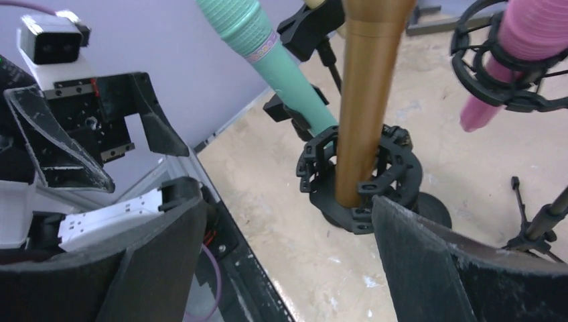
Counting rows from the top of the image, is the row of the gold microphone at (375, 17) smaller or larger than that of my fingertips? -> smaller
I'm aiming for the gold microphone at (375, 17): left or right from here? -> right
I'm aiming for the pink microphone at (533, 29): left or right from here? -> right
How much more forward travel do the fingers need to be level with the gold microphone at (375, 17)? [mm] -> 82 millimetres
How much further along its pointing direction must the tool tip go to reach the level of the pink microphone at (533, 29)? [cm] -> 8.9 centimetres
